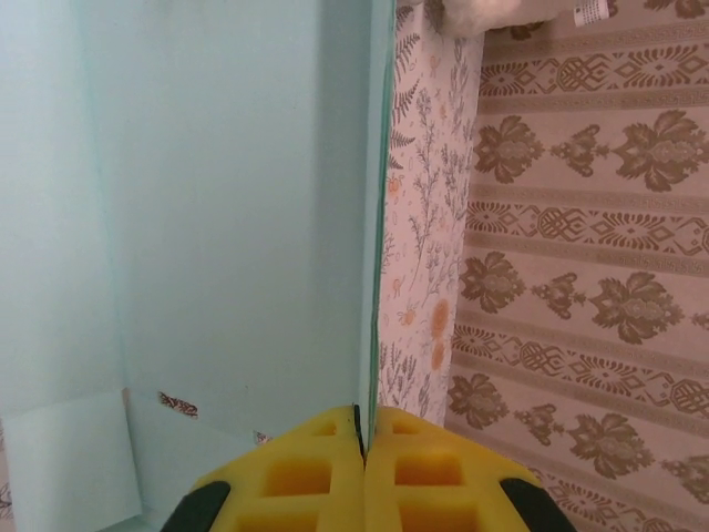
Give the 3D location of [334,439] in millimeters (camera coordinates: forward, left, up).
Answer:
(76, 4, -30)

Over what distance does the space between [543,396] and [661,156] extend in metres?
0.257

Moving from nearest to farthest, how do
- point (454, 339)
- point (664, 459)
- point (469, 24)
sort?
point (469, 24), point (664, 459), point (454, 339)

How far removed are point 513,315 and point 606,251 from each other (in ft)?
0.368

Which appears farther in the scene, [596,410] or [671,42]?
[596,410]

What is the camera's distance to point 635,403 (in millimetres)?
407

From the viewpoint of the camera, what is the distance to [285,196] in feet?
0.497

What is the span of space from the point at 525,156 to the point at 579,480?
33.9 cm

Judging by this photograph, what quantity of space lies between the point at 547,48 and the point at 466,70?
0.306 ft

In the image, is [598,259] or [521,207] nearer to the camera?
[598,259]

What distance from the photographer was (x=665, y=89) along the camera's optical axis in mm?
368

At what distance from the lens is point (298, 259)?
151 millimetres

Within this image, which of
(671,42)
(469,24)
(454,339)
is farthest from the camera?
(454,339)

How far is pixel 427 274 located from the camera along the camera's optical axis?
391 millimetres

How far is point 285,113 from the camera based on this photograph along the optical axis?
0.146 metres

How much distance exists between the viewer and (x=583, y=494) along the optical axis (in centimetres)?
44.4

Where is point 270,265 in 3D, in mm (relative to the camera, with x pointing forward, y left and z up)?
(160, 32, 0)

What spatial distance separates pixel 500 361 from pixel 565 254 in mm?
138

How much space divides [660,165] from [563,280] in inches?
5.20

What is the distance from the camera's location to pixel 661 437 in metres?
0.398

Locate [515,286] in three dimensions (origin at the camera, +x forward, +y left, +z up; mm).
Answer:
(461, -169, -22)

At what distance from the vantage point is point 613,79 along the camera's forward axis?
0.389 metres

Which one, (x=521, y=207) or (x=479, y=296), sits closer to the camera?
(x=521, y=207)
